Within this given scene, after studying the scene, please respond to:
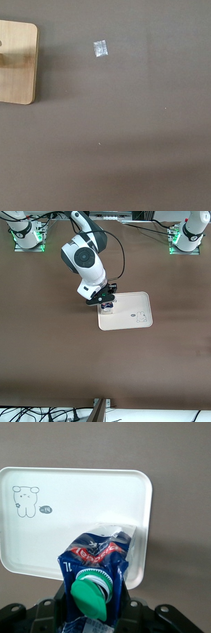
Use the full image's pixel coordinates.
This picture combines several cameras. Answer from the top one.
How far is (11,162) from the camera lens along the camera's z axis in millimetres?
581

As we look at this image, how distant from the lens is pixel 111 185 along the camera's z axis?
555mm

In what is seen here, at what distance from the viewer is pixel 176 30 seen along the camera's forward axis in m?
0.52

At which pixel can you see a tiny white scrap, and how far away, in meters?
(100, 49), 0.540 meters

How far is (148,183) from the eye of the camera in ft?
1.79

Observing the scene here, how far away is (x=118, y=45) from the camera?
1.755 feet

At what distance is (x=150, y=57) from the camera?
1.733 feet

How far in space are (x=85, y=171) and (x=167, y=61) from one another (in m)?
0.28

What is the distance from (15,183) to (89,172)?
6.32 inches

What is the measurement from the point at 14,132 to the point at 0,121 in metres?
0.04

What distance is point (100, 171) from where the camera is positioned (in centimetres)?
55.6

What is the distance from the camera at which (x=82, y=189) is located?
0.56 meters

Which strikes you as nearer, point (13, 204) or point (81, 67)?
point (81, 67)

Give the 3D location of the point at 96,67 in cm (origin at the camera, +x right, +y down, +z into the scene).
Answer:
(-1.7, -7.6, 54.4)

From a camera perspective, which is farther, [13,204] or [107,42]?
[13,204]

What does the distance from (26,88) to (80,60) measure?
0.399ft

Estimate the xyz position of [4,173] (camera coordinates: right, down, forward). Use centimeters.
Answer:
(-21.2, 14.4, 58.4)
